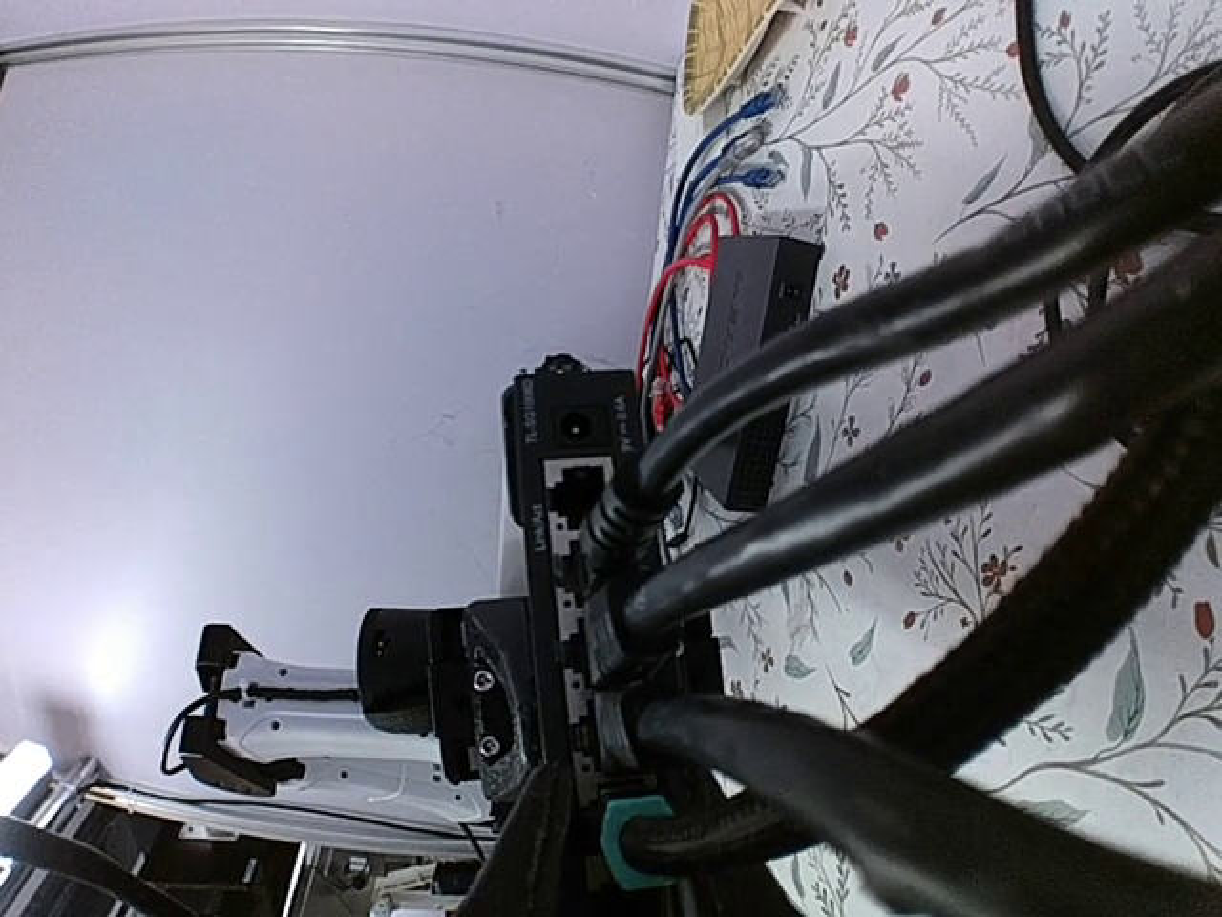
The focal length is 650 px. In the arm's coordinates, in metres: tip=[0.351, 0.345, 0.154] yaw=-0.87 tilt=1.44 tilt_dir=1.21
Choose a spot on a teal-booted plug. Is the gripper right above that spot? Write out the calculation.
Teal-booted plug: at (621, 810)
Going straight down, the gripper lands at: (1147, 717)
Gap right in the image ≈ 0.020 m (measured parallel to the ground, though from here the point appears left of the landing spot)
Gap up in the image ≈ -0.005 m
Image right, in the arm's axes = (cos(yaw), sin(yaw)) = (cos(-0.87), sin(-0.87)) = (0.645, -0.764)
Image up, in the arm's axes = (-sin(yaw), cos(yaw)) = (0.764, 0.645)
Move = gap right * image right + gap up * image up = 0.020 * (0.645, -0.764) + (-0.005) * (0.764, 0.645) = (0.009, -0.019) m
Goal = tip + move = (0.351, 0.345) + (0.009, -0.019) = (0.360, 0.326) m
Distance to move = sqrt(0.009^2 + (-0.019)^2) = 0.021 m
Lined up (within 0.02 m)? 0.021 >= 0.02, so no
